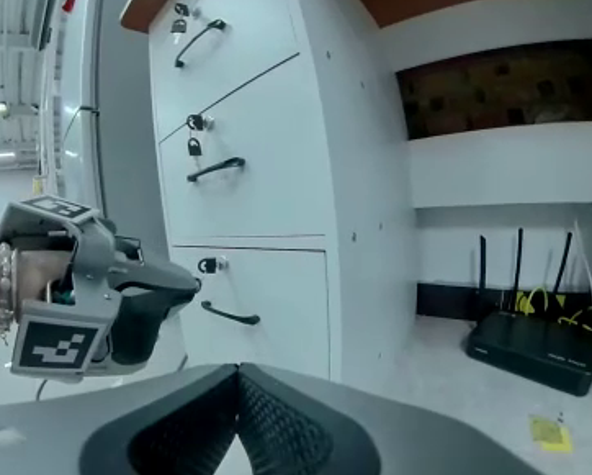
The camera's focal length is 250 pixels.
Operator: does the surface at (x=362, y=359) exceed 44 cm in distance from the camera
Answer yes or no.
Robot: no
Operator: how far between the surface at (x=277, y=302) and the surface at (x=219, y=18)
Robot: 36.2 cm
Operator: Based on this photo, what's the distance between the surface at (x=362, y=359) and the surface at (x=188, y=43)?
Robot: 46.5 cm
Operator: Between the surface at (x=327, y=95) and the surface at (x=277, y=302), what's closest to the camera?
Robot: the surface at (x=327, y=95)
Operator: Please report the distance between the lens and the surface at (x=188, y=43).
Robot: 26.2 cm
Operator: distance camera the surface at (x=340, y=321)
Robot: 23.1 cm
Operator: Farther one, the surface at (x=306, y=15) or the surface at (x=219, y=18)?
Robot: the surface at (x=219, y=18)
